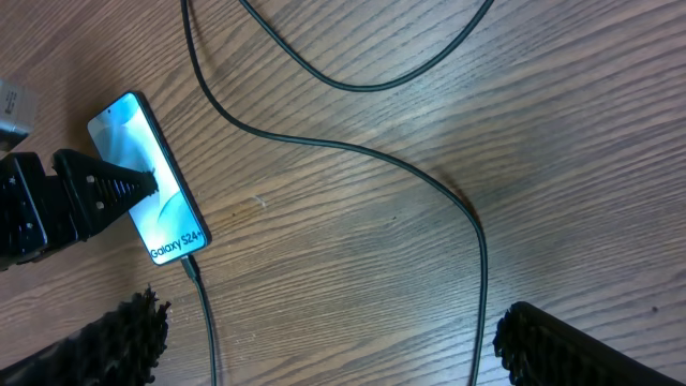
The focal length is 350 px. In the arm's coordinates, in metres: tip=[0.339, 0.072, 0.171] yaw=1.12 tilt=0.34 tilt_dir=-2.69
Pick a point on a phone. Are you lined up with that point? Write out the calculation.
Phone: pixel (124, 130)
Going straight down, the gripper lands at: (405, 188)
Offset right in the picture: about -0.259 m
Offset up in the picture: about 0.040 m
Picture right, in the arm's axes = (cos(yaw), sin(yaw)) = (cos(1.12), sin(1.12)) = (0.436, 0.900)
Picture up, in the arm's axes = (-sin(yaw), cos(yaw)) = (-0.900, 0.436)
Move = offset right * picture right + offset up * picture up = -0.259 * (0.436, 0.900) + 0.040 * (-0.900, 0.436) = (-0.149, -0.216) m
Target = tip + move = (0.339, 0.072) + (-0.149, -0.216) = (0.190, -0.144) m
Distance to move = sqrt((-0.149)^2 + (-0.216)^2) = 0.262 m
Lined up (within 0.02 m)? 0.262 >= 0.02, so no
